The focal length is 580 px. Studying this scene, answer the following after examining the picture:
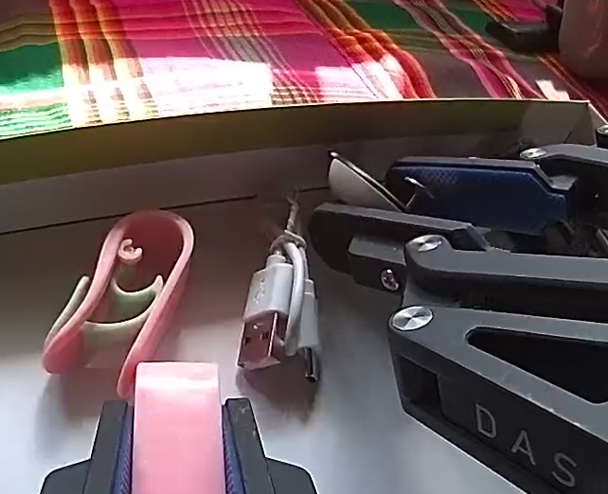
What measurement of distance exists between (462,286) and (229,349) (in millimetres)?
67

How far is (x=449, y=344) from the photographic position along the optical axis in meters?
0.087

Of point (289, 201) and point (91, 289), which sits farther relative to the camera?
point (289, 201)

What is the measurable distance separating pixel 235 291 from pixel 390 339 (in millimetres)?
69

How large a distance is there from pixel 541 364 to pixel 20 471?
0.353 feet

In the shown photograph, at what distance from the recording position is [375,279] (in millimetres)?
137

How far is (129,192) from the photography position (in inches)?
6.28

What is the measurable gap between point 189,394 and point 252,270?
0.058 m

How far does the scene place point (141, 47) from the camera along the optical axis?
0.750 ft

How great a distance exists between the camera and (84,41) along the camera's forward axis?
22.3 centimetres

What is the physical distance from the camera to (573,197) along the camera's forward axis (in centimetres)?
13.6

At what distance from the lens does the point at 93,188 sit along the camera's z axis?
0.153 m

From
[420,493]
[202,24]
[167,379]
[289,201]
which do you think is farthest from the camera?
[202,24]

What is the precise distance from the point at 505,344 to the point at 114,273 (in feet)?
0.305

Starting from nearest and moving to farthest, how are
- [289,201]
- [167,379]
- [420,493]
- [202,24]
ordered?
1. [167,379]
2. [420,493]
3. [289,201]
4. [202,24]

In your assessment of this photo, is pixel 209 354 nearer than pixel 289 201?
Yes

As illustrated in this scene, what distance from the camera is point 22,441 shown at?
116 millimetres

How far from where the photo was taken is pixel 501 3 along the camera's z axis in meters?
0.377

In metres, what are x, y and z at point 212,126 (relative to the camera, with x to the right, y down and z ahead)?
(-0.024, -0.033, 0.156)

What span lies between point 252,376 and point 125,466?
0.055 m

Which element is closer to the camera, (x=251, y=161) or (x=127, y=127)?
(x=127, y=127)

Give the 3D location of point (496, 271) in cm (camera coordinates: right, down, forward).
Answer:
(3.5, 0.4, 10.1)

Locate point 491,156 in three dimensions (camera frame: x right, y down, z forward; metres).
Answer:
(0.071, -0.033, 0.209)
